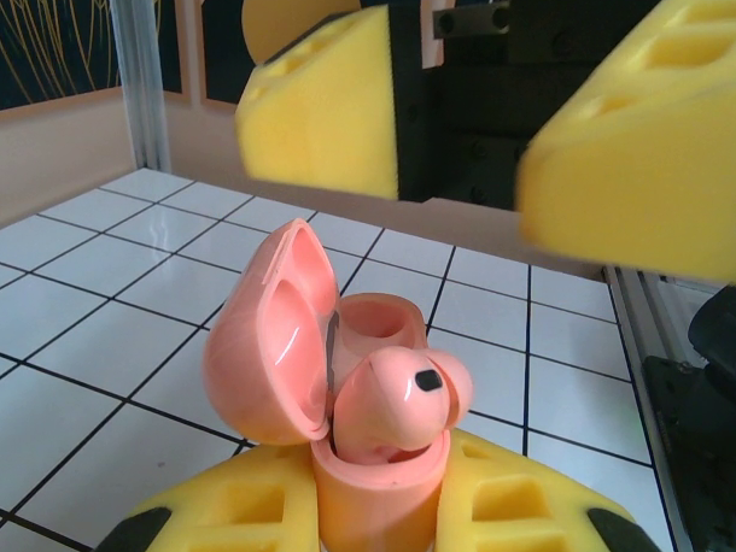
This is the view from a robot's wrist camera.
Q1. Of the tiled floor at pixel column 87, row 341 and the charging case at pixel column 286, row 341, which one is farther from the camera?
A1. tiled floor

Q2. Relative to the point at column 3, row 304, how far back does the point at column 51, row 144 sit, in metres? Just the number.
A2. 0.19

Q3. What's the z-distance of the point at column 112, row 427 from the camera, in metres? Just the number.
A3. 0.34

